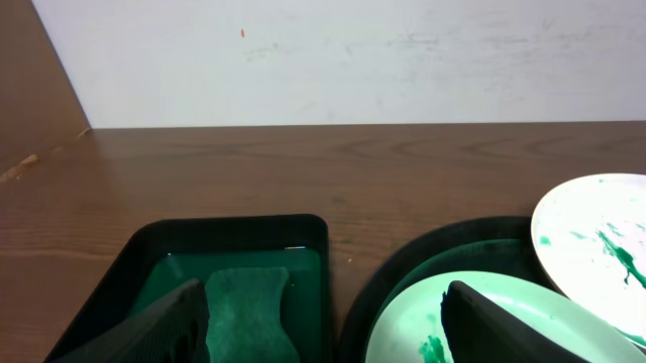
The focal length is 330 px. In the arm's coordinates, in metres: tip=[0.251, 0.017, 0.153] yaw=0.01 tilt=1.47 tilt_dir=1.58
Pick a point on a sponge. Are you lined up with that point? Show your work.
Sponge: at (247, 338)
Going straight down, the gripper lands: below the image
Offset right in the image ~ -0.061 m
Offset up in the image ~ 0.077 m
Image right, in the arm's axes = (cos(yaw), sin(yaw)) = (cos(0.01), sin(0.01)) = (1.000, 0.010)
Image up, in the arm's axes = (-sin(yaw), cos(yaw)) = (-0.010, 1.000)
Move = offset right * image right + offset up * image up = -0.061 * (1.000, 0.010) + 0.077 * (-0.010, 1.000) = (-0.062, 0.076) m
New position = tip + move = (0.251, 0.017) + (-0.062, 0.076) = (0.189, 0.093) m
Distance to move = sqrt((-0.062)**2 + 0.076**2) = 0.098 m
Lined up (within 0.02 m)? 0.098 >= 0.02, so no
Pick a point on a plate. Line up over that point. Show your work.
Plate: at (407, 337)
Going straight down, the gripper lands: below the image
Offset right in the image ~ 0.057 m
Offset up in the image ~ 0.084 m
Image right, in the arm's axes = (cos(yaw), sin(yaw)) = (cos(0.01), sin(0.01)) = (1.000, 0.010)
Image up, in the arm's axes = (-sin(yaw), cos(yaw)) = (-0.010, 1.000)
Move = offset right * image right + offset up * image up = 0.057 * (1.000, 0.010) + 0.084 * (-0.010, 1.000) = (0.056, 0.085) m
New position = tip + move = (0.251, 0.017) + (0.056, 0.085) = (0.307, 0.102) m
Distance to move = sqrt(0.056**2 + 0.085**2) = 0.102 m
Already lined up (within 0.02 m)? 0.102 >= 0.02, so no
